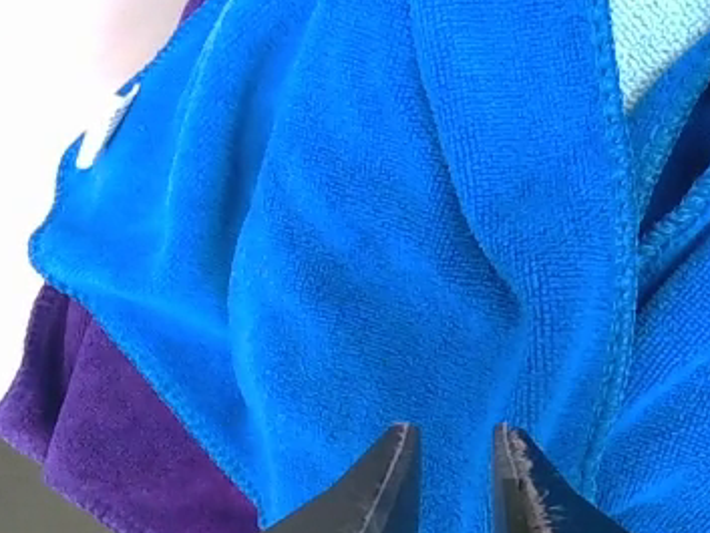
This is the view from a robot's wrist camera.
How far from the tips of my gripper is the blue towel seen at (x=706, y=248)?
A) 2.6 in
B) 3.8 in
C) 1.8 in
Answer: A
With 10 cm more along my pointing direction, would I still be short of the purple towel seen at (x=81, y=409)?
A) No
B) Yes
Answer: A
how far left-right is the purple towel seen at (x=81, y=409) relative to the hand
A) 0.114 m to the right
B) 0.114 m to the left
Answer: B
